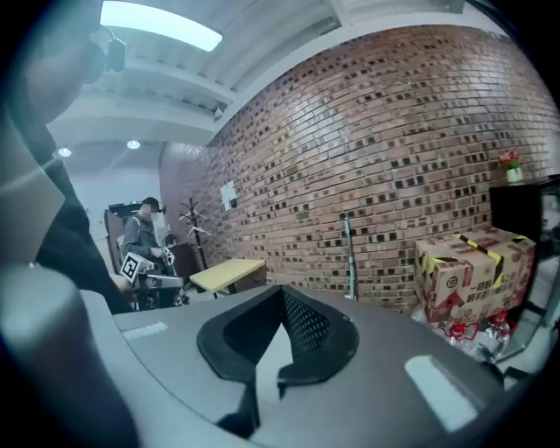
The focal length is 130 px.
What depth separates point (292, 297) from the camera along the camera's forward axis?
0.095 m

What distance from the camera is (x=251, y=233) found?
4.538ft

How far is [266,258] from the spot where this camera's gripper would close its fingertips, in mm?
1257

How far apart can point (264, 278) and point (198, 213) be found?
5.195 feet

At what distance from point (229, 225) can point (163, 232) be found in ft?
11.427

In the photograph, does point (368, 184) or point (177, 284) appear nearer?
point (177, 284)

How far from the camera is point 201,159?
73.63 inches

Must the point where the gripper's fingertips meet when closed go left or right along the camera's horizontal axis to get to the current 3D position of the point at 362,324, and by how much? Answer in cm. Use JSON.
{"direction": "right", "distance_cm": 4.3}

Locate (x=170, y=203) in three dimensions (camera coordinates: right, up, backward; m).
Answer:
(-3.503, 0.590, -3.426)

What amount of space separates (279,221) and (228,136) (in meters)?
1.247

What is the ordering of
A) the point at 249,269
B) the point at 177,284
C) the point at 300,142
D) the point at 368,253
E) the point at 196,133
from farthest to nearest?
the point at 196,133 → the point at 249,269 → the point at 300,142 → the point at 368,253 → the point at 177,284

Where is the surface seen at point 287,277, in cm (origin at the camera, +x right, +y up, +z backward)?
(5.6, -52.7, -119.4)

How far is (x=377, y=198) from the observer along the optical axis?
27.58 inches

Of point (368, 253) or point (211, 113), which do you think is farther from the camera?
point (211, 113)

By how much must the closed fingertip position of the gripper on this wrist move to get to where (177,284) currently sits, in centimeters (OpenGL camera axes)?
(-25.9, -10.7, -16.0)

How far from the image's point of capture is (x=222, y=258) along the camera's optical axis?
72.86 inches

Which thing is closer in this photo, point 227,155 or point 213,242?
point 227,155

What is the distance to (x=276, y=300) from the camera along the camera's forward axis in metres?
0.100

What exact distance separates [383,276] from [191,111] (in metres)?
2.705

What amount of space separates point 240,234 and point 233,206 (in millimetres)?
331

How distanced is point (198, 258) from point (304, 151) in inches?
113.19

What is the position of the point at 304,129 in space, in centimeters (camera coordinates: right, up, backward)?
(17.9, 70.6, -88.5)

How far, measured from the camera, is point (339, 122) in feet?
2.424

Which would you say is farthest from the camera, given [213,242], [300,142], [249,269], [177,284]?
[213,242]

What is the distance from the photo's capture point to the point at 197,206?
84.71 inches

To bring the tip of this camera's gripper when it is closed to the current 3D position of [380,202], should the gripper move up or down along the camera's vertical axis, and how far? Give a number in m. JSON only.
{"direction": "up", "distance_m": 0.173}

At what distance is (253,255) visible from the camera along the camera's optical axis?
142.3cm
